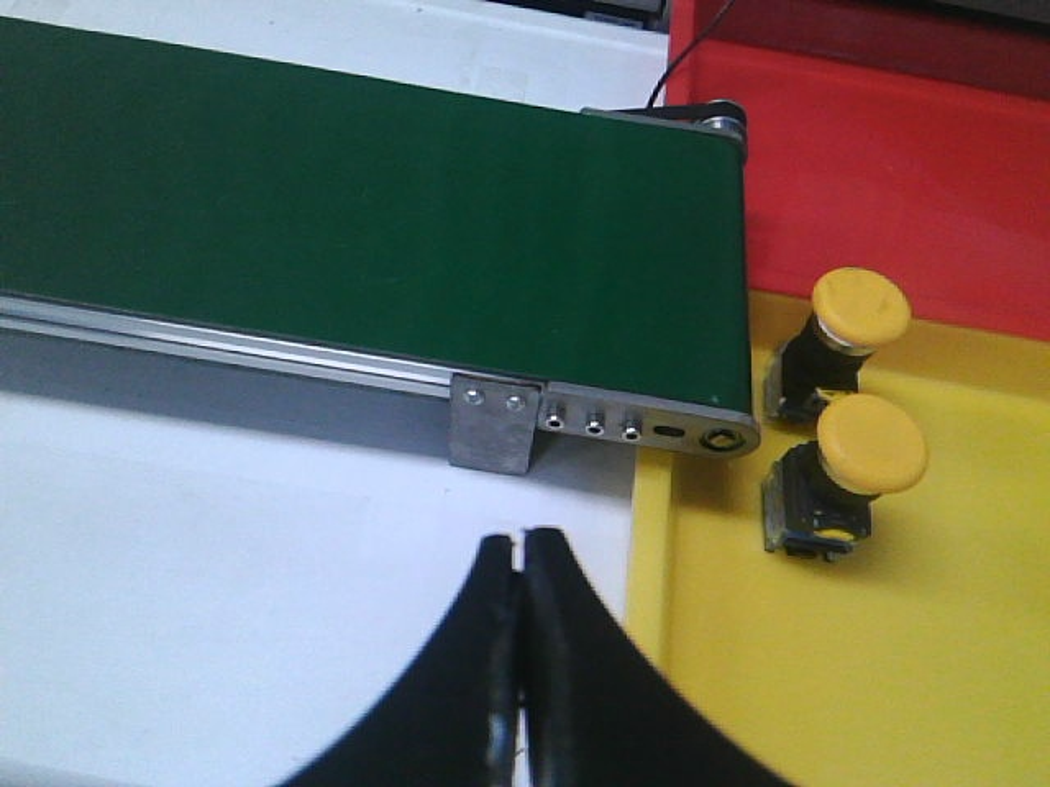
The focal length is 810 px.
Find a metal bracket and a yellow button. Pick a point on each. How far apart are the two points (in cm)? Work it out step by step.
Metal bracket: at (494, 410), depth ≈ 30.2 cm
Yellow button: at (873, 446), depth ≈ 27.7 cm
Gap across the image ≈ 13.1 cm
Depth gap = 30.2 − 27.7 = 2.5 cm
Distance = √(gap across the image² + depth gap²) = √(13.1² + 2.5²) = 13.3 cm
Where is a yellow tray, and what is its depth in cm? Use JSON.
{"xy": [891, 664], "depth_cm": 31.3}
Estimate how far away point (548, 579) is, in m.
0.097
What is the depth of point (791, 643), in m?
0.315
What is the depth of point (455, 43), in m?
0.506
